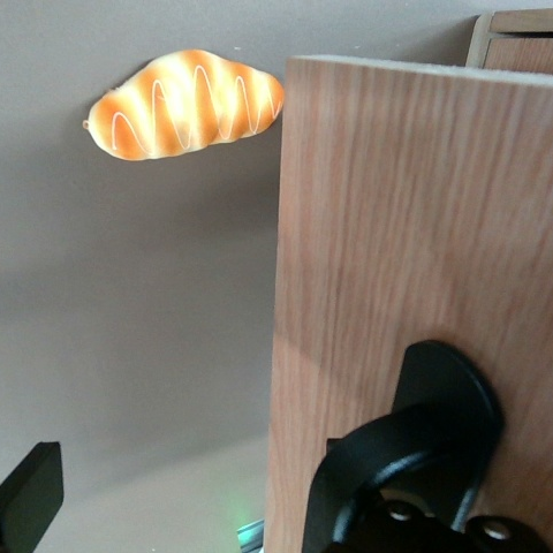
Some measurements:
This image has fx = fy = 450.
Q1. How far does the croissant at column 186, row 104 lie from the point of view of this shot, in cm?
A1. roughly 27.6 cm

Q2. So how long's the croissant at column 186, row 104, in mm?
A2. roughly 135 mm

